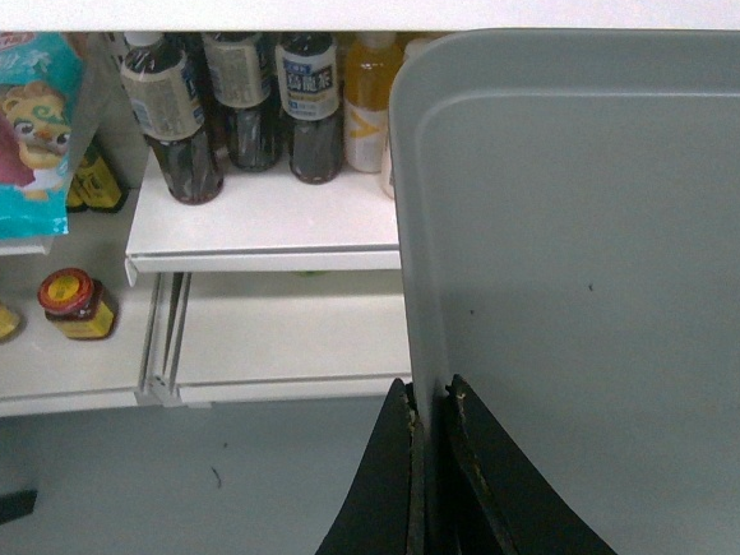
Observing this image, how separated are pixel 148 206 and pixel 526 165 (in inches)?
22.57

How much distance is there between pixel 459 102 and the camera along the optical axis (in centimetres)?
14.8

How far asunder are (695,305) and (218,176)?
578mm

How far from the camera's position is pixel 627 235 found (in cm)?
12.9

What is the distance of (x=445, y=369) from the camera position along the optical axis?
10.9cm

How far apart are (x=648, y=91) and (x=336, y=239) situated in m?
0.466

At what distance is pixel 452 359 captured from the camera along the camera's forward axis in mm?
110

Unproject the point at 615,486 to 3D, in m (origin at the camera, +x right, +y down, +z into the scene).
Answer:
(0.047, 0.041, 0.098)

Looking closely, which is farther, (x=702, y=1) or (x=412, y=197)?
(x=702, y=1)

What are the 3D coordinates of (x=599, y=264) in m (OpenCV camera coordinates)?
(0.055, -0.003, 0.124)

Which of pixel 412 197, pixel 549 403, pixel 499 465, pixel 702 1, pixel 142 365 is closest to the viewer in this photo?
pixel 499 465

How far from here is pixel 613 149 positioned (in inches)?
5.66

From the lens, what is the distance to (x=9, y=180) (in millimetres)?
511

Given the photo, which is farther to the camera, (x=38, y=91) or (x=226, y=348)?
(x=226, y=348)

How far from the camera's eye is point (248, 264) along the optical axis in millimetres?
602

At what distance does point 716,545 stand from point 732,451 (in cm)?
2.0

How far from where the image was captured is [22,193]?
0.508 m

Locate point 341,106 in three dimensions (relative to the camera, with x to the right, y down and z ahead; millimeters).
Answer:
(-34, -196, 588)

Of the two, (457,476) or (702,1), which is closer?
(457,476)

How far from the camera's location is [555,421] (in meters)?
0.102

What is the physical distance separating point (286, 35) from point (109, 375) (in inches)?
22.22

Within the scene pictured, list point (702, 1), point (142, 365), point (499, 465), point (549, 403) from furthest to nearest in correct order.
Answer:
point (142, 365), point (702, 1), point (549, 403), point (499, 465)

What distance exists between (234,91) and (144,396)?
0.494 meters
